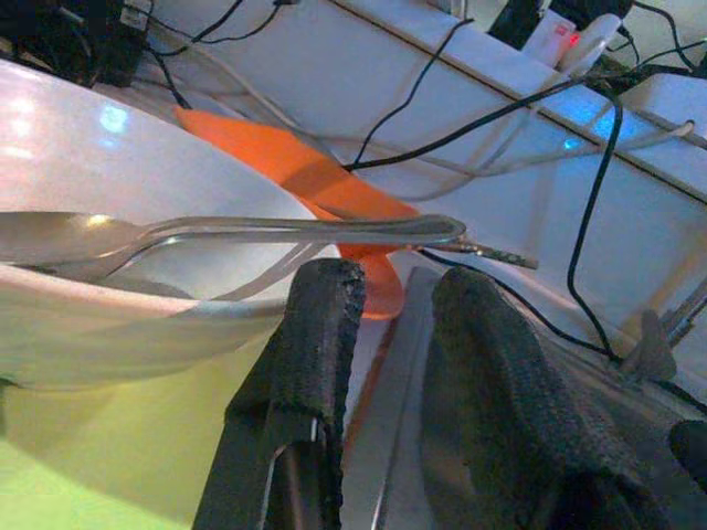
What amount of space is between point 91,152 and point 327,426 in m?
0.173

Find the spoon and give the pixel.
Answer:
(276, 232)

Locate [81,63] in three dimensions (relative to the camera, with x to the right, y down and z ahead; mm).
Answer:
(-289, -213, 462)

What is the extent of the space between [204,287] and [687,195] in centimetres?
49.5

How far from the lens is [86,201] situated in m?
0.175

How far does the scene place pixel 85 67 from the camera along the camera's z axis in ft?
1.514

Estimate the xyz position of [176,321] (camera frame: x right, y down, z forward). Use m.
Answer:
(-0.039, 0.012, 0.095)

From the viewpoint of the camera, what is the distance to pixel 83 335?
0.095 m

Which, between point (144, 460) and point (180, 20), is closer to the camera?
point (144, 460)

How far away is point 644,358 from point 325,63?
467 millimetres

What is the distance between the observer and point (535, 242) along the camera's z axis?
19.74 inches

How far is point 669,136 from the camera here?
42.9 cm

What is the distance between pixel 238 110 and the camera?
21.44 inches

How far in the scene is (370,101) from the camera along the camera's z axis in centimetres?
50.5

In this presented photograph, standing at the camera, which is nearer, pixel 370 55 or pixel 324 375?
pixel 324 375

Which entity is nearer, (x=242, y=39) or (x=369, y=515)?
(x=369, y=515)

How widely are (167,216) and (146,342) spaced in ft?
0.325

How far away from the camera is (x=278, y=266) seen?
186 mm
